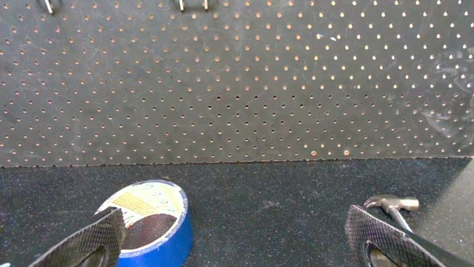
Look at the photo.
How much do the fingers need to go left or right to get in line with the pegboard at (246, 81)?

Approximately 0.9 cm right.

Fingertips to the blue tape roll, what's the distance?

The gap is 14.9 cm.

I want to know how far the pegboard is from the camera.

Looks like 32.5 cm.

